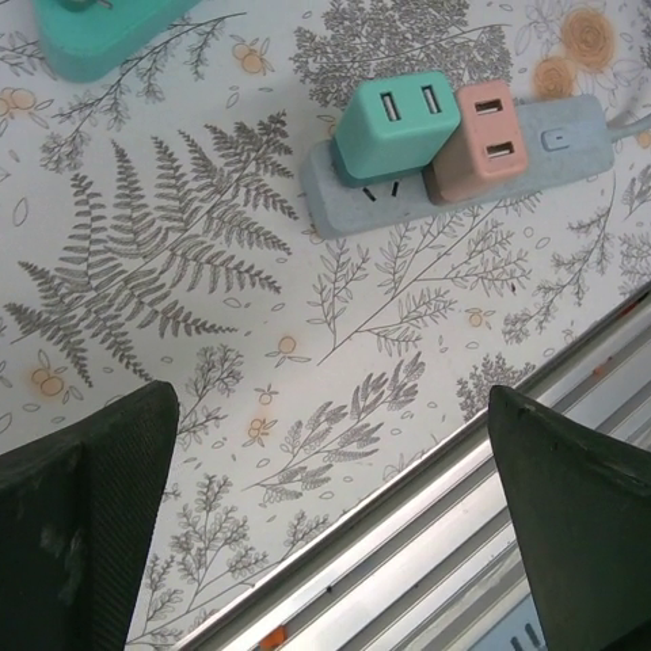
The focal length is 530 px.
After a 10 centimetres push forward along its pointing axis, is the end effector still shy of the grey power strip?
A. No
B. Yes
B

Give me the fingertip distance to the metal rail.
A. 11.5 centimetres
B. 18.3 centimetres
B

The teal adapter @ (395, 126) closer than 7 centimetres to the fingertips?
A. Yes
B. No
B

By how much should the gripper move forward to bring its tips level with the pink adapter @ (494, 137)?
A. 16.8 centimetres
B. 8.0 centimetres
C. 5.5 centimetres
D. 11.6 centimetres
D

How far across, left or right, is the pink adapter @ (494, 137) from the jaws?
A. right: 6.6 centimetres
B. left: 6.6 centimetres
A

Please say if the grey power strip is on the left or right of the tool.
A. left
B. right
B

